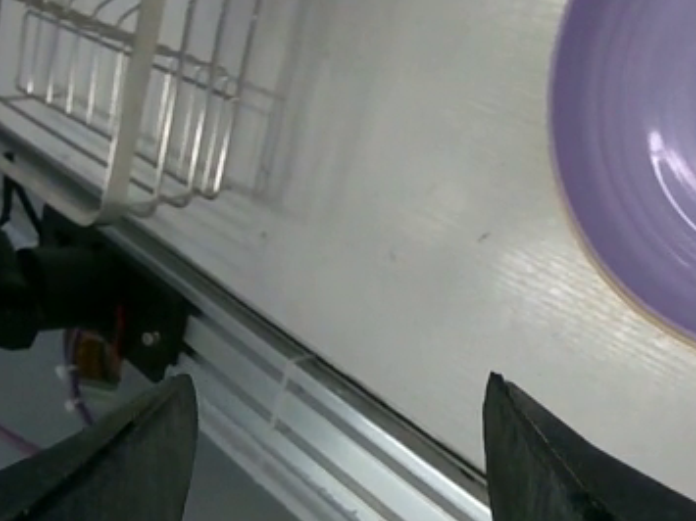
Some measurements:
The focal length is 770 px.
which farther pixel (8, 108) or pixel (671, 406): pixel (8, 108)
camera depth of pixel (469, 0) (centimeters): 38.7
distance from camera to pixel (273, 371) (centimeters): 49.0
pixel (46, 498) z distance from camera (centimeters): 8.4
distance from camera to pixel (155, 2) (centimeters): 37.9
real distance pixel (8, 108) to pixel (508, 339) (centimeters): 54.5
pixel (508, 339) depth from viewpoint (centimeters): 37.8
